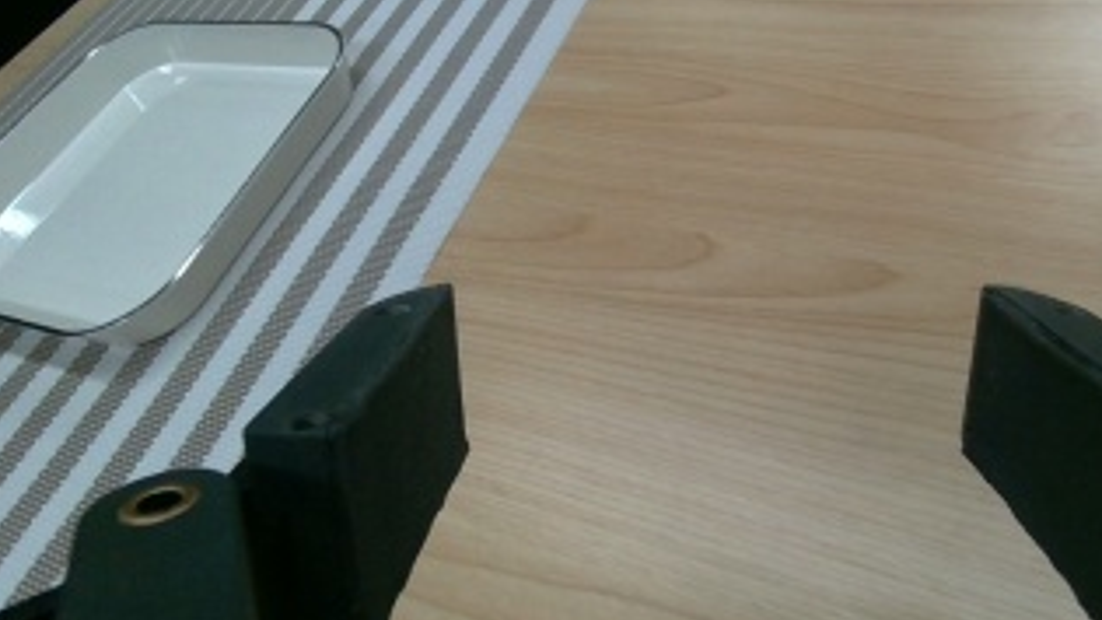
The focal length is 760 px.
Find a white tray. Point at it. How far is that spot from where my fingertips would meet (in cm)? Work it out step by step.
Where the fingertips would meet: pixel (712, 345), depth ≈ 11.2 cm
White tray: pixel (85, 236), depth ≈ 29.7 cm
Ahead = object depth − fingertip depth = 29.7 − 11.2 = 18.5 cm
Right of the fingertips ≈ -23.2 cm
Down from the fingertips ≈ -2.9 cm
Distance = √(ahead² + right² + down²) = √(18.5² + (-23.2)² + (-2.9)²) = 29.8 cm
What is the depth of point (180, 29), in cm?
34.4
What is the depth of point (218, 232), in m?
0.26
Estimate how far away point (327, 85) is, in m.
0.29
